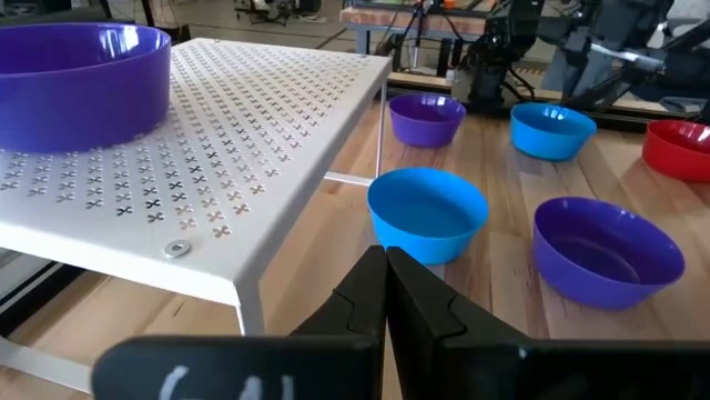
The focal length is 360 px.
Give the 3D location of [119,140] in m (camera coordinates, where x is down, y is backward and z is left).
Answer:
(-0.037, -0.209, 0.140)

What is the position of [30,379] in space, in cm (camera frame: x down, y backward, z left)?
(12.5, -25.3, 23.2)

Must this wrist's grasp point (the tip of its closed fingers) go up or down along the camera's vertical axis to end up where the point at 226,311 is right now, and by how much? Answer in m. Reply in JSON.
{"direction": "down", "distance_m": 0.073}

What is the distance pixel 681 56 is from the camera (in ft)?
1.318

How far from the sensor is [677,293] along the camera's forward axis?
336 millimetres

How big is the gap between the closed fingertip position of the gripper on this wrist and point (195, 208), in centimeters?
10.6

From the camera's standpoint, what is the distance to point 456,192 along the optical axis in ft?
1.309

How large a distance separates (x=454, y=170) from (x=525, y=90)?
0.310 m

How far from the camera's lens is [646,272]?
33.2cm

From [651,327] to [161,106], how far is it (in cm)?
42.0

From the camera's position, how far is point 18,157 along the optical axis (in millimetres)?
199

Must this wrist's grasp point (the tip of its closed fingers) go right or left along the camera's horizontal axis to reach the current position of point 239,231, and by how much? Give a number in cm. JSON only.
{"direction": "left", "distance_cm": 6.2}

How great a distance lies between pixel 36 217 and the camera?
0.159 m

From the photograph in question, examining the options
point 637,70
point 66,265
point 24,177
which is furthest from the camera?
point 637,70

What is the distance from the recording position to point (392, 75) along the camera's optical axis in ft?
2.631

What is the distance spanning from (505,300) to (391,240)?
0.116m

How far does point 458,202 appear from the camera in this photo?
0.397 m

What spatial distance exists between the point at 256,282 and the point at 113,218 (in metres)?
0.073

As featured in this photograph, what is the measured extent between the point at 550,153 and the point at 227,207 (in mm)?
500

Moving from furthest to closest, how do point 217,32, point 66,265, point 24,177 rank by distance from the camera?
point 217,32 → point 66,265 → point 24,177

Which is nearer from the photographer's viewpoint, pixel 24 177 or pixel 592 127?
pixel 24 177

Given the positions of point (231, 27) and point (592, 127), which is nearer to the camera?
point (592, 127)

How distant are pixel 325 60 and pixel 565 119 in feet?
1.402

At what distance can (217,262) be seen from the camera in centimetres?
14.1

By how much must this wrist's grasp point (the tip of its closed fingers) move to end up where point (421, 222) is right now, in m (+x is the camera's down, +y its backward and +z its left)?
(0.002, -0.287, -0.060)

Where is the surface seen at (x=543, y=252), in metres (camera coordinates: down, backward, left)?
(0.045, -0.328, -0.170)
